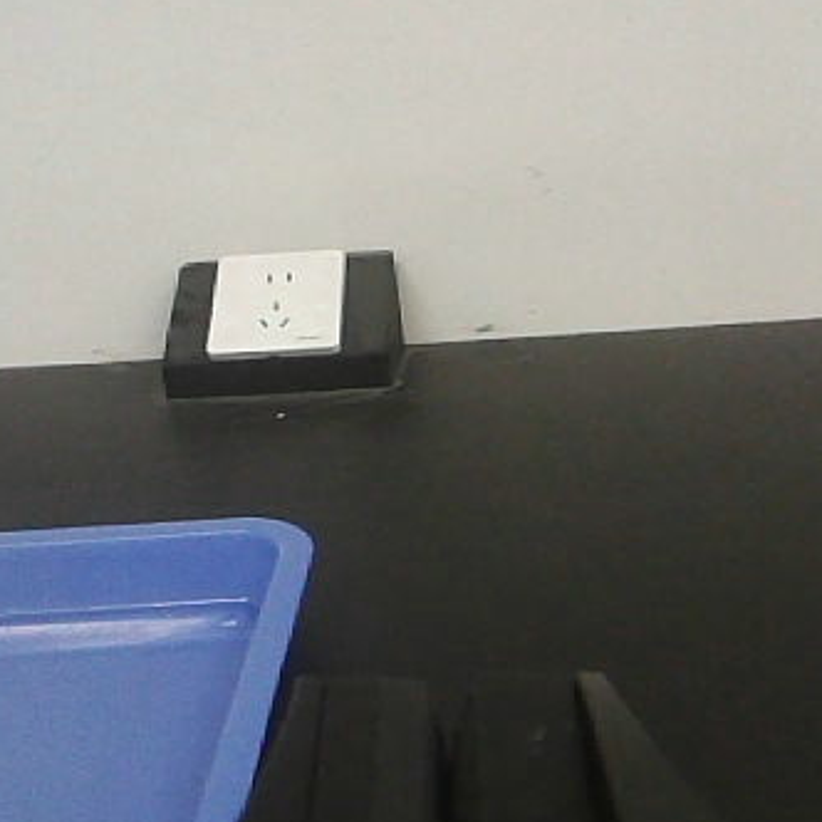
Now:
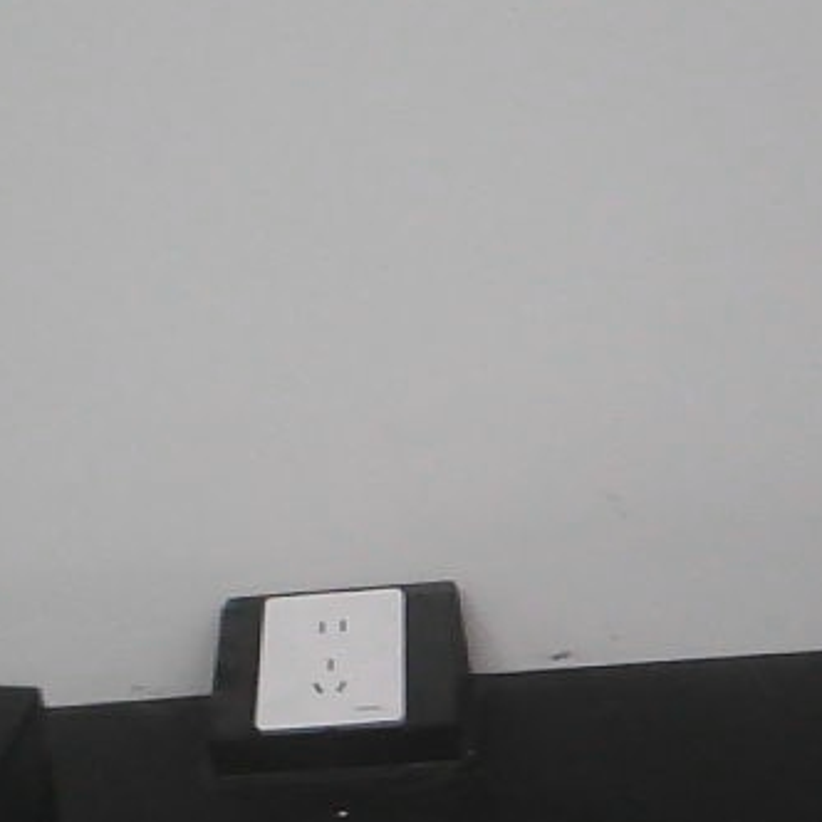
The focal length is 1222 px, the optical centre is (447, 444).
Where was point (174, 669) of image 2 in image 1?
[132, 335]
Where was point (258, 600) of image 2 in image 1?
[213, 261]
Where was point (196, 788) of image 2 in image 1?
[149, 405]
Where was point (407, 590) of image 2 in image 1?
[348, 254]
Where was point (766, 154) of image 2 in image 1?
out of view
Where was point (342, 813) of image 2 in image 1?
[280, 415]
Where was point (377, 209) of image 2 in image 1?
out of view
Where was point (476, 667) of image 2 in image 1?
[406, 330]
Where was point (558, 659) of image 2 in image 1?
[480, 332]
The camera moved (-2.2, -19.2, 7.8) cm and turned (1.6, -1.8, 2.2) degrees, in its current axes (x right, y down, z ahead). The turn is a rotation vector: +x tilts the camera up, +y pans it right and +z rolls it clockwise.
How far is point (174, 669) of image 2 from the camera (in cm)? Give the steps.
In image 1: (132, 335)
Lens distortion: small
Corrected for the turn = (132, 335) rotated by (-1.6, 1.8, -2.2) degrees = (170, 381)
Disparity in y = 381 - 669 = -288 px
Pixels from centre = 381 - 444 = -63 px
Depth = (focal length * move down - pixels from centre * move ahead) / disparity = (1222 * (-19.2) - (-63) * 7.8) / (-288) = (-23462.4 - (-491.4)) / (-288) = -22971 / (-288) = 79.8 cm
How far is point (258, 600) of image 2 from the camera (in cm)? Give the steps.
In image 1: (213, 261)
Lens distortion: small
Corrected for the turn = (213, 261) rotated by (-1.6, 1.8, -2.2) degrees = (247, 305)
Disparity in y = 305 - 600 = -295 px
Pixels from centre = 305 - 444 = -139 px
Depth = (focal length * move down - pixels from centre * move ahead) / disparity = (1222 * (-19.2) - (-139) * 7.8) / (-295) = (-23462.4 - (-1084.2)) / (-295) = -22378.2 / (-295) = 75.9 cm
